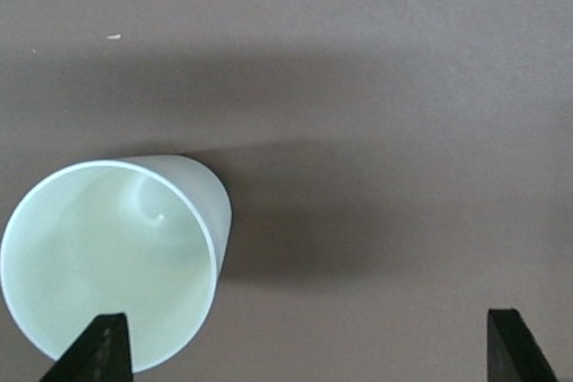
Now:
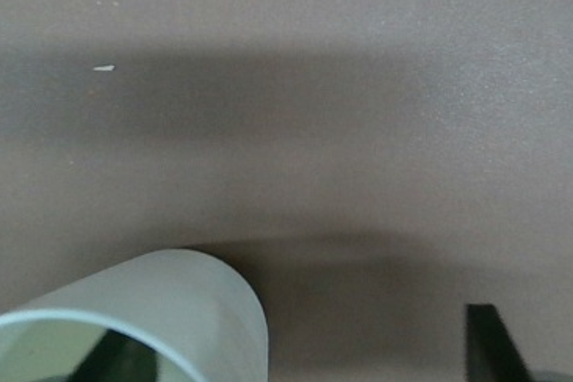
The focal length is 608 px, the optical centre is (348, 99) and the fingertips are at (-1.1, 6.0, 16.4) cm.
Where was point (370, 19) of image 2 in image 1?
[292, 6]
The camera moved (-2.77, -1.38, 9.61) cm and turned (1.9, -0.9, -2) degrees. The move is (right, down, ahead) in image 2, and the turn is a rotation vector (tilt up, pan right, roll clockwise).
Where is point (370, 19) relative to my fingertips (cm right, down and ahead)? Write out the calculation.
Match in image 1: (292, 6)
Lens distortion: small
Without the rotation = (292, 6) rotated by (-1.9, 0.9, 2) degrees = (305, 25)
Parallax in x = 305 - 370 = -65 px
Pixels from centre = 305 - 348 = -43 px
Depth = (focal length * move right - pixels from centre * move ahead) / parallax = (608 * (-2.77) - (-43) * 9.61) / (-65) = (-1684.16 - (-413.23)) / (-65) = -1270.93 / (-65) = 19.6 cm
Right of the camera = (x - centre x) * depth / focal length = (370 - 348) * 19.6 / 608 = 0.7 cm
Down from the camera = (y - centre y) * depth / focal length = (19 - 99) * 19.6 / 608 = -2.6 cm
Offset = (right, down, depth) - fingertips = (0.7, -2.6, 19.6) - (-1.1, 6.0, 16.4) = (1.8, -8.6, 3.2) cm
Between the fingers? no
